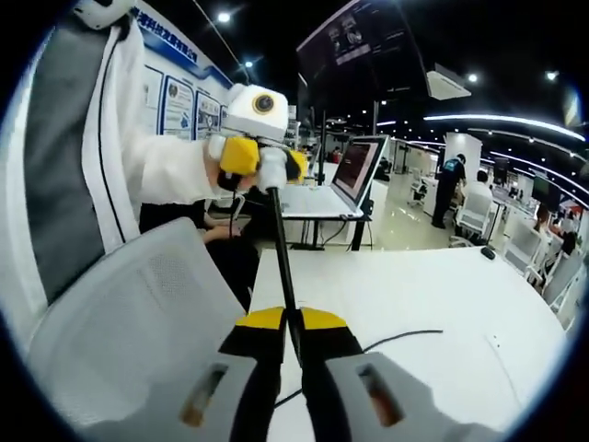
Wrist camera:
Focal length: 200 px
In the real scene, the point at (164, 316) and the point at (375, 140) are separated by 65.7 centimetres, point to point.
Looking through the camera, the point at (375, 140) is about 52.1 centimetres away.
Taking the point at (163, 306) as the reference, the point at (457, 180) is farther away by 228.6 centimetres.
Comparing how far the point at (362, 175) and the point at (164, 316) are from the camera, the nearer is the point at (164, 316).
